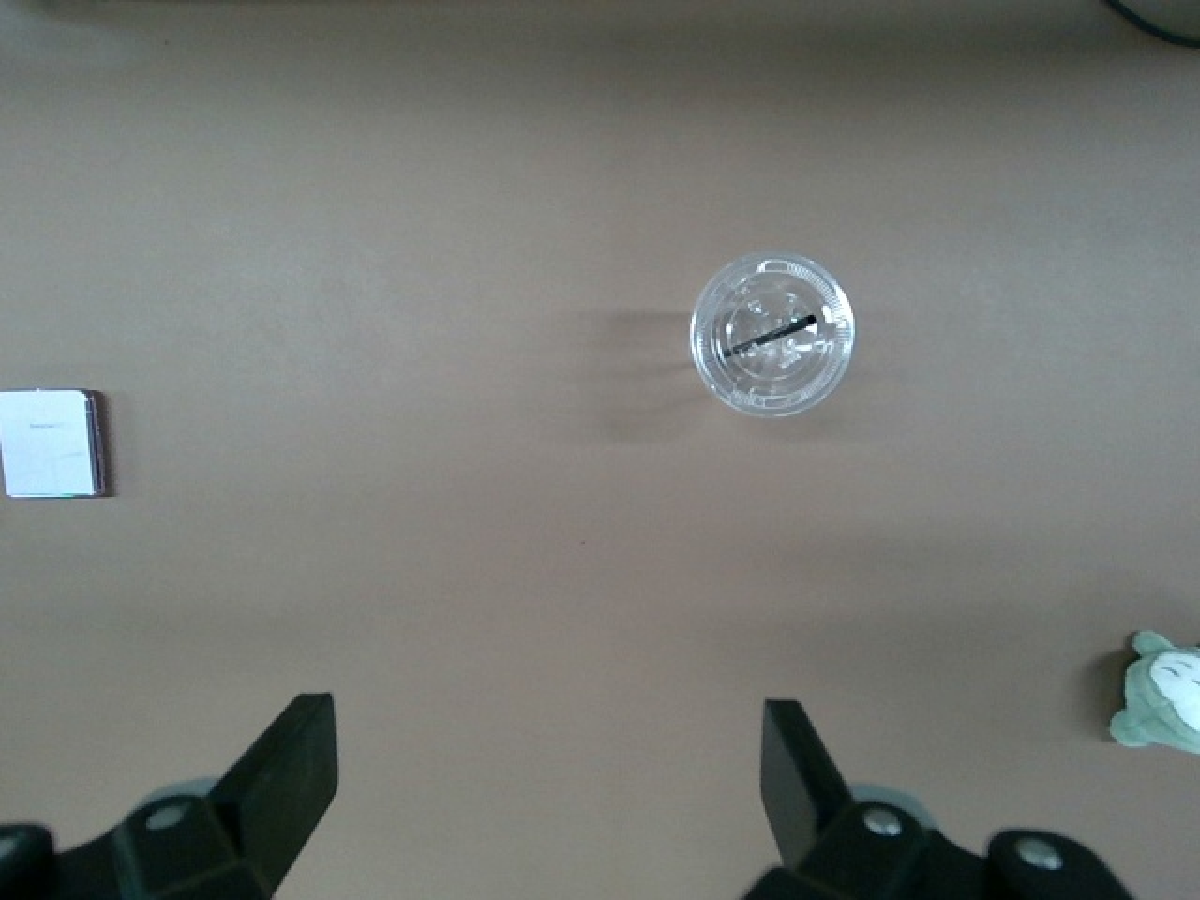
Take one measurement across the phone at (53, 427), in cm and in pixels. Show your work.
Actual size ~ 8.5 cm
Endpoints: (53, 390), (53, 497)
Apparent size = 497 - 390 = 107 px
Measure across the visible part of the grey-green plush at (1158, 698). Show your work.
Actual size ~ 8.4 cm
Endpoints: (1153, 744), (1165, 638)
Apparent size = sqrt((1165 - 1153)**2 + (744 - 638)**2) = 107 px
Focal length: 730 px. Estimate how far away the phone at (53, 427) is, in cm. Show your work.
Depth = focal length * actual size / apparent size = 730 * 8.5 / 107 = 58.0 cm
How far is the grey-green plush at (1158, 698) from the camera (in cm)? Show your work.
Depth = focal length * actual size / apparent size = 730 * 8.4 / 107 = 57.3 cm
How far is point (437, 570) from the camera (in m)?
0.595
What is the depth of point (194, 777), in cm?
61.4
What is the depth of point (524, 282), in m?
0.572
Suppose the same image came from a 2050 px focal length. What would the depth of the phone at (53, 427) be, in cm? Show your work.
Depth = focal length * actual size / apparent size = 2050 * 8.5 / 107 = 162.9 cm
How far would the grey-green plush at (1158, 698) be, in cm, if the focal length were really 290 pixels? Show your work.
Depth = focal length * actual size / apparent size = 290 * 8.4 / 107 = 22.8 cm
